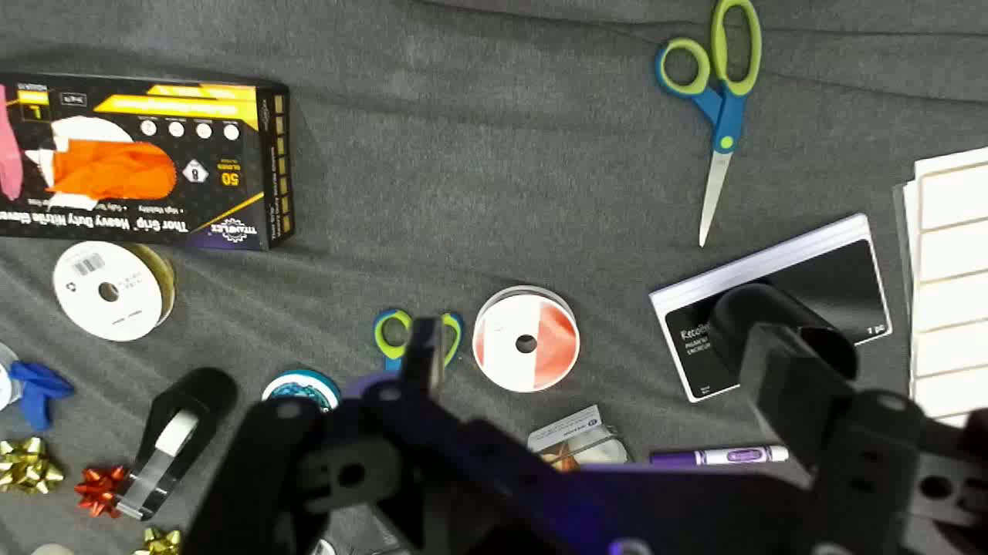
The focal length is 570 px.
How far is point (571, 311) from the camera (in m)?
0.534
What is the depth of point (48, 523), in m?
0.644
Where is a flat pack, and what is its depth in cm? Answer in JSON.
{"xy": [826, 274], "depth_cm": 50.3}
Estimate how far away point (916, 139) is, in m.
0.473
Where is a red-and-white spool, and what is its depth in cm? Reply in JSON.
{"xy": [505, 338], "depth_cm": 53.5}
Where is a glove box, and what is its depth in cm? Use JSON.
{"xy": [155, 161], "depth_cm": 44.1}
